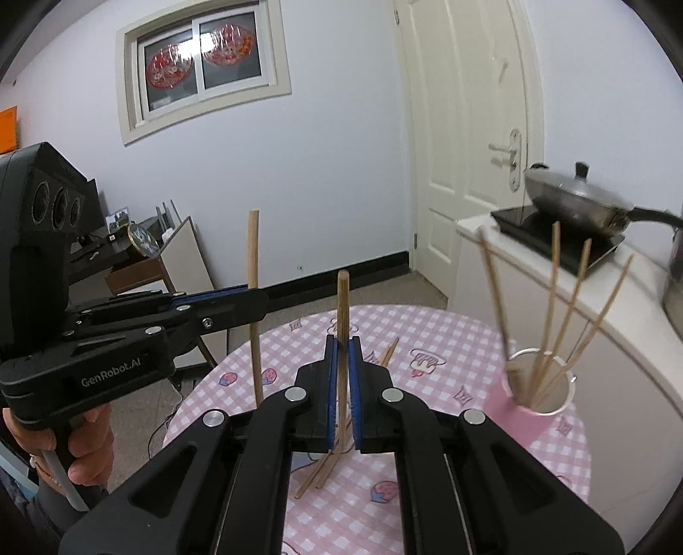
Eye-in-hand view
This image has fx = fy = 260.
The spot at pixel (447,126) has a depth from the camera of 1097 millimeters.
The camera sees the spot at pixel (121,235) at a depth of 1019 millimeters.
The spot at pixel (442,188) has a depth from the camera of 1326 millimeters.
